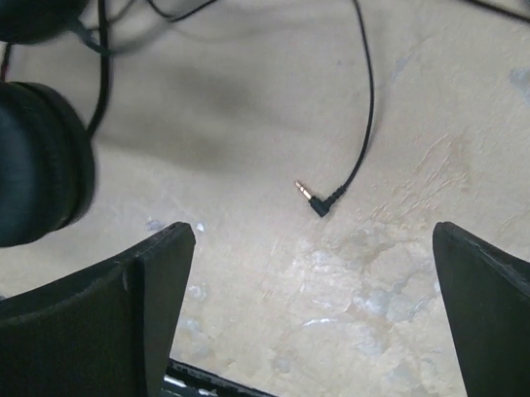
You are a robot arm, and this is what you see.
Query: how far the black headphones at (9, 180) from gripper fingers
Answer in mm. Return JSON.
Result: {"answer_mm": 116}
